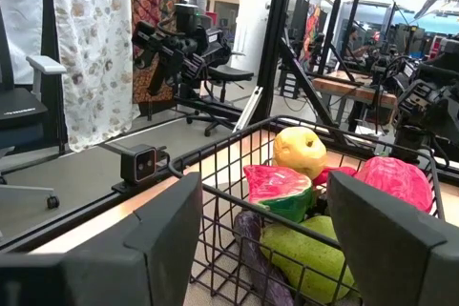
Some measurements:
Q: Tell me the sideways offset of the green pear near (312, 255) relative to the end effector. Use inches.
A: right by 2.2 in
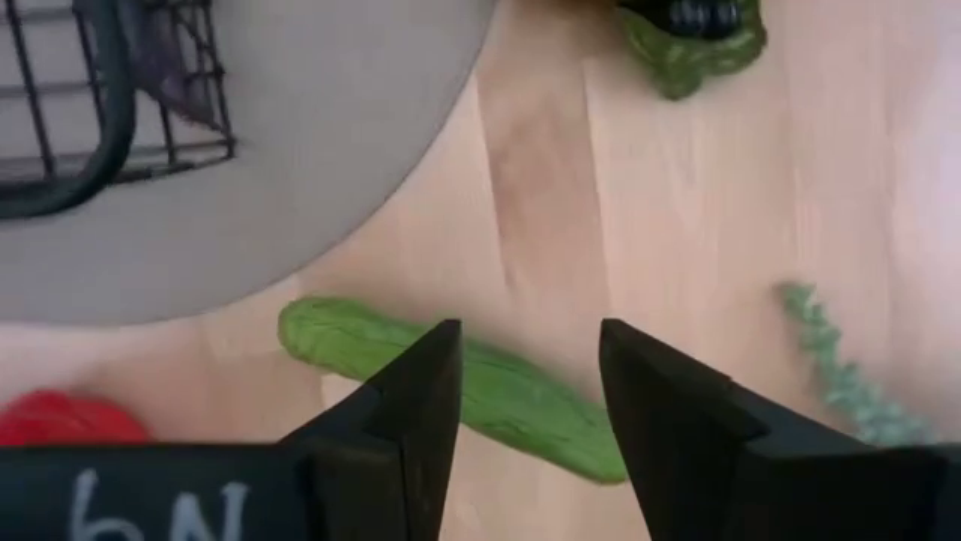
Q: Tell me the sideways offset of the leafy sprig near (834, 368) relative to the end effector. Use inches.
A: right by 6.8 in
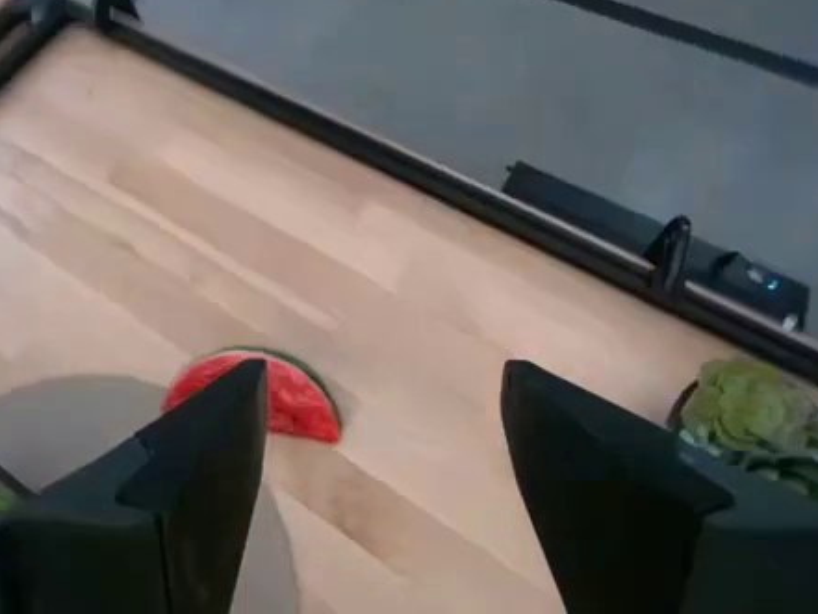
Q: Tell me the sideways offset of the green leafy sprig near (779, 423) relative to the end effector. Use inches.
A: right by 11.2 in
